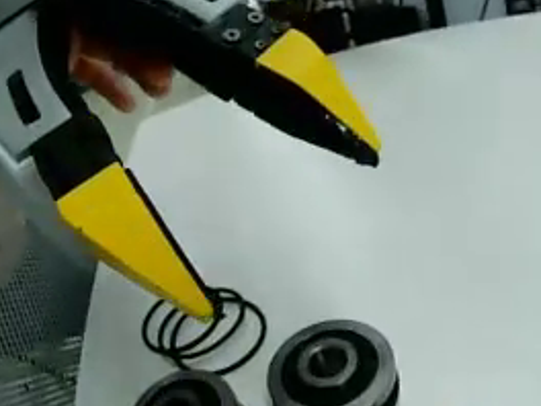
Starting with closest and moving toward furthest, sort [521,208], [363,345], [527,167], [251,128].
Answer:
[363,345] → [521,208] → [527,167] → [251,128]

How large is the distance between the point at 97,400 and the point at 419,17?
2.52 meters

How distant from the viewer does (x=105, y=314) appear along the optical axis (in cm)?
21.8

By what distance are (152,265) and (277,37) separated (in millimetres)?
79

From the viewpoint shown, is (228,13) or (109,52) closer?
(228,13)

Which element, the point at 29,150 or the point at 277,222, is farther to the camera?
the point at 277,222

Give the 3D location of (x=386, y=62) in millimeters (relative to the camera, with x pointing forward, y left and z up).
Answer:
(473, -131, 165)

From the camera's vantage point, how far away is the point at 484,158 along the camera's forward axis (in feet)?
0.79

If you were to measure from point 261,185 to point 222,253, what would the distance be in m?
0.07

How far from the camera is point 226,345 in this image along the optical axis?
176 mm

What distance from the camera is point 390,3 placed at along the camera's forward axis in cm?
253.6

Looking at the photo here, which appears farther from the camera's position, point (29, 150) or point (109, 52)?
point (109, 52)

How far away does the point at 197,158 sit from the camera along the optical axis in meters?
0.36

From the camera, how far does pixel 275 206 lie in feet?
0.86

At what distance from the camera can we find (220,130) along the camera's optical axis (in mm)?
417

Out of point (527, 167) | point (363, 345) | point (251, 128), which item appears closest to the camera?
point (363, 345)

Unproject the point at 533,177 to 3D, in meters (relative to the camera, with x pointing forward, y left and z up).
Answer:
(0.211, -0.146, 0.015)

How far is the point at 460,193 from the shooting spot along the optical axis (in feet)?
0.71

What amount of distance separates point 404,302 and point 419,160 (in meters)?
0.12

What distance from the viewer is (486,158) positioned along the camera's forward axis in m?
0.24

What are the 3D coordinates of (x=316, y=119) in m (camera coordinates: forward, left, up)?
(0.130, -0.014, 0.025)

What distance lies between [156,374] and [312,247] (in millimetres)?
98

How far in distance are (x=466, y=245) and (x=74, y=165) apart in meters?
0.16
